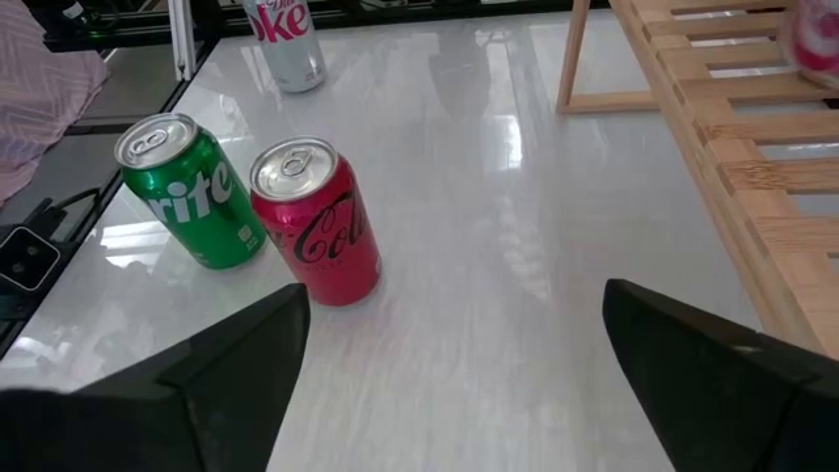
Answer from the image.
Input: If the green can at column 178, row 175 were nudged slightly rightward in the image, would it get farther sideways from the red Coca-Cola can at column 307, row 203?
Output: No
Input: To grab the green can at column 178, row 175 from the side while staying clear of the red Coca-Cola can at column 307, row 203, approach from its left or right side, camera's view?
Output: Left
